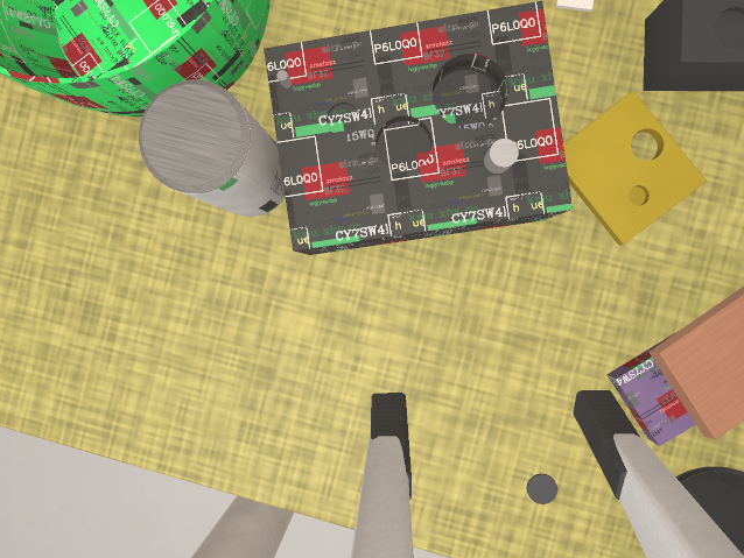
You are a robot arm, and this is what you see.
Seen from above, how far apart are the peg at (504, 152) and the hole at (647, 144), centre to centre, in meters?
0.126
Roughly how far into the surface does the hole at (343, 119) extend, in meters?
0.003
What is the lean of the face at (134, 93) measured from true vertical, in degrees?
2
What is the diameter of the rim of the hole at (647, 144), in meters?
0.024
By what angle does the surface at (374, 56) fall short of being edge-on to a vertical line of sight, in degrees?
90
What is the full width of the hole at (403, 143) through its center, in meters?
0.037
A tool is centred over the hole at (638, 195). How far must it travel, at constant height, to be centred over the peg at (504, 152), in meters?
0.118
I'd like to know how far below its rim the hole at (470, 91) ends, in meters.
0.026
